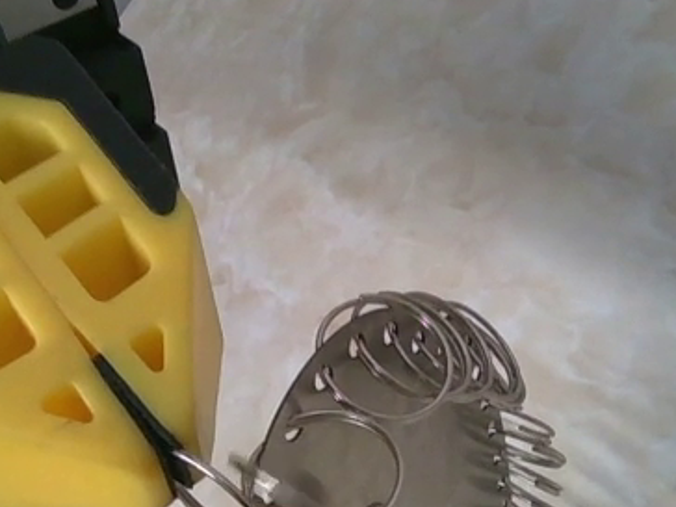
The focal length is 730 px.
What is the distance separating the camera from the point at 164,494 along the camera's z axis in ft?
0.317

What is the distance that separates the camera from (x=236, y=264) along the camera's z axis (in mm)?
386

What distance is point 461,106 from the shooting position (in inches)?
13.13

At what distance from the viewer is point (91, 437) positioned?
9.1 cm

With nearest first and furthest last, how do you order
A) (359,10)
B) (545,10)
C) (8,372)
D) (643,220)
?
(8,372), (643,220), (545,10), (359,10)

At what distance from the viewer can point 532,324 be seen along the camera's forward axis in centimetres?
26.1

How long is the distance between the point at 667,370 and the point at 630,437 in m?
0.023

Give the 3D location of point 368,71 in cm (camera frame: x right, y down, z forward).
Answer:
(1.6, -9.5, 38.9)

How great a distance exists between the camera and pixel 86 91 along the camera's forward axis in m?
0.116

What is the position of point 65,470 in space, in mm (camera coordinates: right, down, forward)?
(-36, 29, 93)

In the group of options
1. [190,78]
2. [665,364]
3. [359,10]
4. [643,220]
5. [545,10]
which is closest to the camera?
[665,364]

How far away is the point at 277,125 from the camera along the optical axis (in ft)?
1.384

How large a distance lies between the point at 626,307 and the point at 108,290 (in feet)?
0.610

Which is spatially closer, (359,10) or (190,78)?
(359,10)

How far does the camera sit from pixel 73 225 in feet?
0.342

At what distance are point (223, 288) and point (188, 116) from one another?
163 mm

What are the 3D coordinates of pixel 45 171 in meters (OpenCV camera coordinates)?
(-0.044, -0.012, 0.107)

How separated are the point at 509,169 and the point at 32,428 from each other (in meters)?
0.242

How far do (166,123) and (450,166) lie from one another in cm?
26.1

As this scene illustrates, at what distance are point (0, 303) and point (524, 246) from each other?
0.706ft

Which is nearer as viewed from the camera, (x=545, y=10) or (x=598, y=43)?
(x=598, y=43)

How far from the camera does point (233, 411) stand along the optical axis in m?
0.336

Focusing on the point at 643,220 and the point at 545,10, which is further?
the point at 545,10
